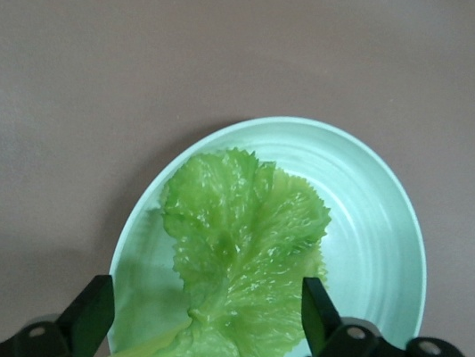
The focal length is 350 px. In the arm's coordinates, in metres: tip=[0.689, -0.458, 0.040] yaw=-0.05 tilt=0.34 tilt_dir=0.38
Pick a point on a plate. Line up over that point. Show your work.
Plate: at (372, 244)
Going straight down, the gripper lands at: (202, 292)
Gap right in the picture ≈ 0.123 m
Gap up in the picture ≈ 0.012 m
Picture right, in the arm's axes = (cos(yaw), sin(yaw)) = (cos(-0.05), sin(-0.05)) = (0.999, -0.050)
Picture up, in the arm's axes = (-sin(yaw), cos(yaw)) = (0.050, 0.999)
Move = gap right · picture right + gap up · picture up = 0.123 · (0.999, -0.050) + 0.012 · (0.050, 0.999) = (0.123, 0.006) m
Goal = tip + move = (0.689, -0.458) + (0.123, 0.006) = (0.812, -0.452) m
Length of the move = √(0.123² + 0.006²) = 0.123 m
Lined up to begin with (within 0.02 m)? 0.123 ≥ 0.02, so no
